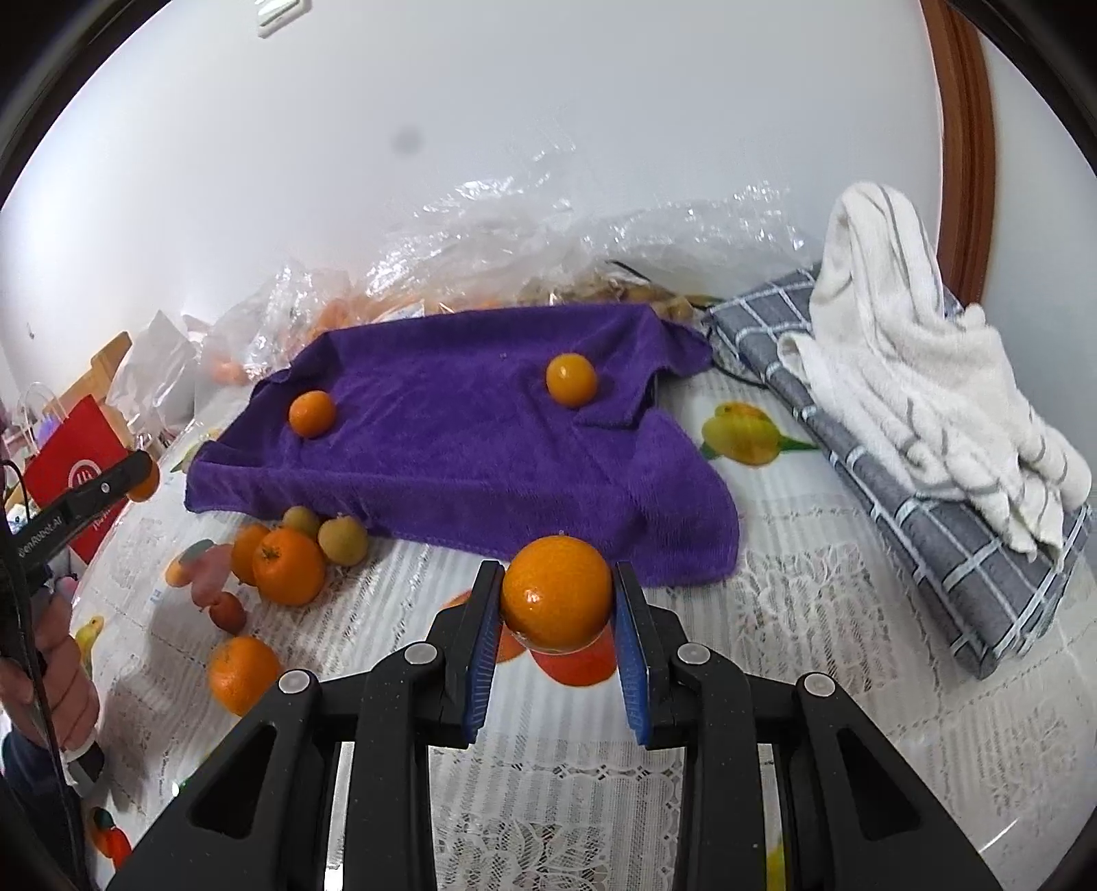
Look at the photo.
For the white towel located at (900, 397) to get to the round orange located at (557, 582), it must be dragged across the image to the left.
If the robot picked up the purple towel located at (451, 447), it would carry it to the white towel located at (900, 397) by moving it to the right in the frame.
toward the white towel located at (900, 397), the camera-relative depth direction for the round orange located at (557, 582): farther
